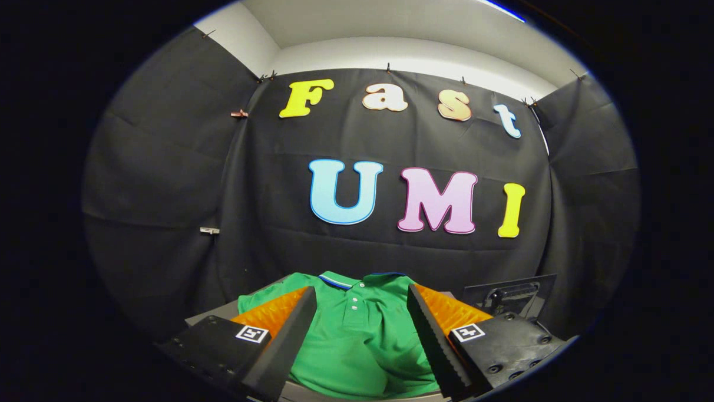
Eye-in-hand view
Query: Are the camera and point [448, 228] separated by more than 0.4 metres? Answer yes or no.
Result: yes
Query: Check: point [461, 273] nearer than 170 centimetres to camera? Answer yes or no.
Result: yes
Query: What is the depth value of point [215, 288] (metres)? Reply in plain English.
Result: Point [215, 288] has a depth from the camera of 0.708 metres.
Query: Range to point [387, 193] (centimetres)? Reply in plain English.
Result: Point [387, 193] sits 82.7 centimetres from the camera.
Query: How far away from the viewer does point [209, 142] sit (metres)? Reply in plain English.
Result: In camera coordinates, point [209, 142] has a depth of 0.723 metres.
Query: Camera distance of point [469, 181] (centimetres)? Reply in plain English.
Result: In camera coordinates, point [469, 181] has a depth of 79.7 centimetres.
